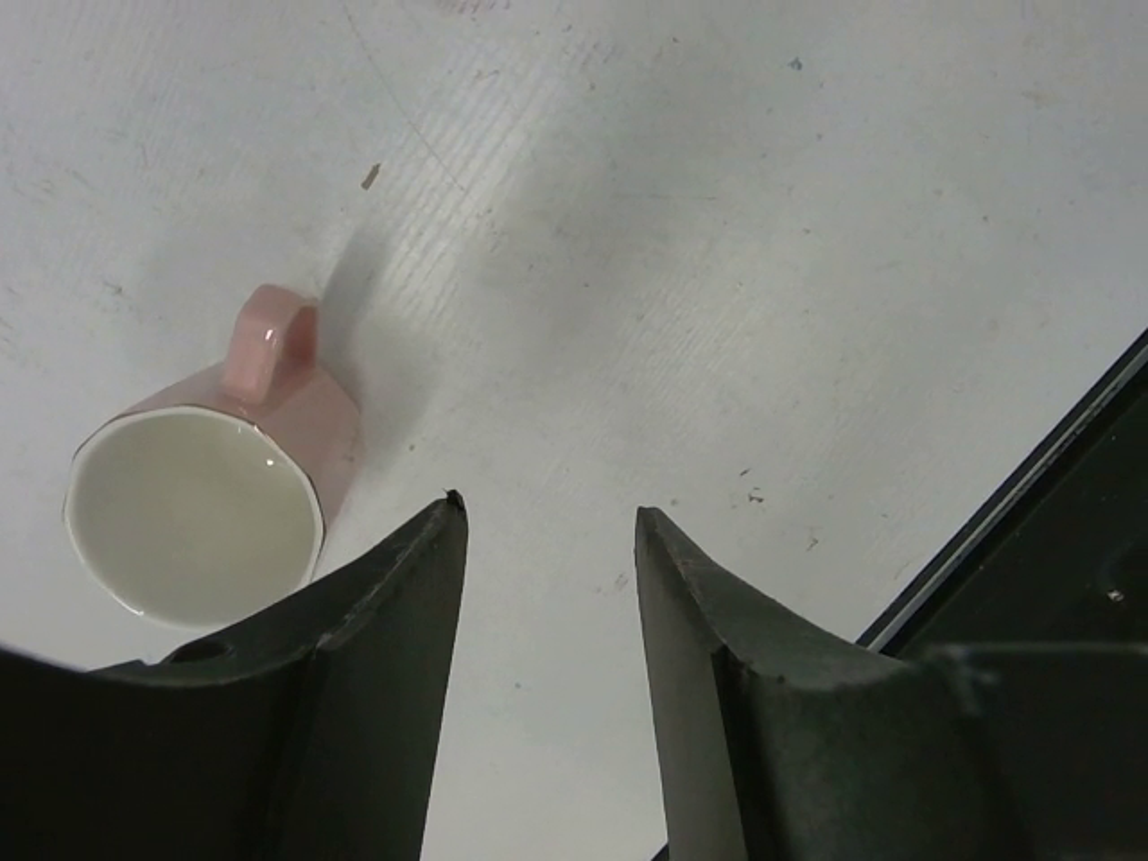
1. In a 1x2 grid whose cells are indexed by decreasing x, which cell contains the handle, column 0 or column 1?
column 1
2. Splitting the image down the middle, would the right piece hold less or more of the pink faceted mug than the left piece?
less
